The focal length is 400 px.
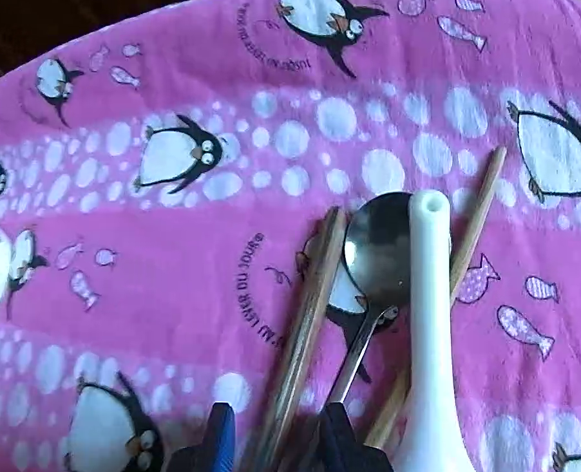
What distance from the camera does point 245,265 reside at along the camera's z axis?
159mm

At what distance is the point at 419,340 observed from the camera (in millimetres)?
116

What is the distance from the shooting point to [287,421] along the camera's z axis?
11.9 cm

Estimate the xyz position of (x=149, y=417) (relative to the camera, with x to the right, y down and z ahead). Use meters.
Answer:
(-0.054, 0.067, 0.132)

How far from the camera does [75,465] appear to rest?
0.126 meters

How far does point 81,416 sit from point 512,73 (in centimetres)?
24.8

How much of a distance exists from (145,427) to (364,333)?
0.293 feet

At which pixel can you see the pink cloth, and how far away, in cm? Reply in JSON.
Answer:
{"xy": [199, 73], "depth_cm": 21.0}

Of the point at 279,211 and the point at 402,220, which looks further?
the point at 279,211

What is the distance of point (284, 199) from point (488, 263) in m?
0.088

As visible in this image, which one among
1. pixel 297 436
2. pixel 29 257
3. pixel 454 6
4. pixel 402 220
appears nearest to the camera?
pixel 297 436

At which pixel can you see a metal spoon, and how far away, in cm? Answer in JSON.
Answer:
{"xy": [370, 272], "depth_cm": 14.2}

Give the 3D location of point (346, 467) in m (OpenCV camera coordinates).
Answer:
(0.014, 0.052, 0.079)

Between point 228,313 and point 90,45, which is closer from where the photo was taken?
point 228,313

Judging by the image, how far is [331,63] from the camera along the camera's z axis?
186 millimetres

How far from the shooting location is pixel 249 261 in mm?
160

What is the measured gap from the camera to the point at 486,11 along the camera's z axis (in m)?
0.160

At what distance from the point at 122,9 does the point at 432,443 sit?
83.4cm

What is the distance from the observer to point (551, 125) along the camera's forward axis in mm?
150

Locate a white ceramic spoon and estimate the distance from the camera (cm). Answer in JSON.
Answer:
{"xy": [431, 348], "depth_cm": 11.2}
